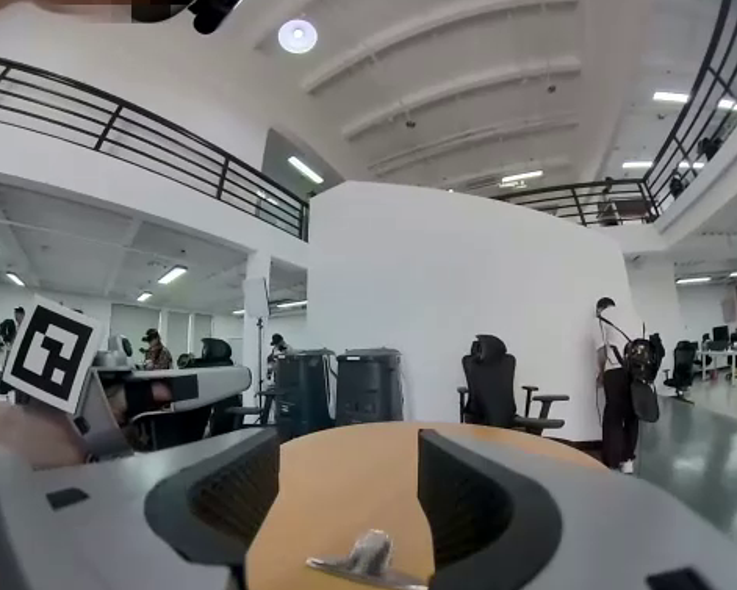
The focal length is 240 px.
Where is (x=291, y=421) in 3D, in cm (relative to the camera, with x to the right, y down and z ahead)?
(-81.4, 137.0, 226.5)

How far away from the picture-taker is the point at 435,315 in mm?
2615

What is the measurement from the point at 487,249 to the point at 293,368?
249.1 centimetres

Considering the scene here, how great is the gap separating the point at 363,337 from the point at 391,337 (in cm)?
37.7

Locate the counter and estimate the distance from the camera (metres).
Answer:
(318, 514), 0.372 metres

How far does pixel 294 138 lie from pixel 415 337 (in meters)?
4.152

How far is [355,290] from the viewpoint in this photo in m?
3.119

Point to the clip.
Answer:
(365, 557)

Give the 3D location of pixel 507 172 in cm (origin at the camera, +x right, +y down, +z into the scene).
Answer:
(404.1, -353.5, 605.6)

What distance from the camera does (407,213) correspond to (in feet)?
9.851

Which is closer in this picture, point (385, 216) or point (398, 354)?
point (398, 354)

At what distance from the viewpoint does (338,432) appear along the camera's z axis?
0.868 metres

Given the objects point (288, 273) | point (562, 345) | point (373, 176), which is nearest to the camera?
point (562, 345)

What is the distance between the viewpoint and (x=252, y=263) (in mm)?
2853

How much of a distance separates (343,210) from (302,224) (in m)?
0.798

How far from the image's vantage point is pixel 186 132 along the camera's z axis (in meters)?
2.178

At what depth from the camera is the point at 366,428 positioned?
3.100 feet

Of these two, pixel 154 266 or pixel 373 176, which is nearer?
pixel 154 266

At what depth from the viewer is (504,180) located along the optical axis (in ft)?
20.244
